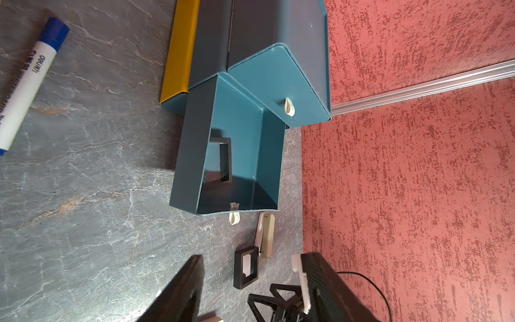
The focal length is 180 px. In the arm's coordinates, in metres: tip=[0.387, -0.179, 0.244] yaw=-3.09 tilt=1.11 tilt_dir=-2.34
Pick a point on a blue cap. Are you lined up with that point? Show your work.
Blue cap: pixel (54, 32)
Where the gripper would land if lowered straight down: (101, 224)
Offset right in the image ≈ -0.070 m
Offset up in the image ≈ 0.194 m
Image right, in the arm's axes = (cos(yaw), sin(yaw)) = (cos(-3.09), sin(-3.09)) = (-0.999, -0.052)
Image up, in the arm's axes = (-sin(yaw), cos(yaw)) = (0.052, -0.999)
Move = offset right × image right + offset up × image up = -0.070 × (-0.999, -0.052) + 0.194 × (0.052, -0.999) = (0.080, -0.190) m
New position = tip + move = (0.387, -0.179) + (0.080, -0.190) = (0.467, -0.369) m
Length of the move = √(0.080² + (-0.190)²) = 0.206 m
Lined up (within 0.02 m)? 0.206 ≥ 0.02, so no
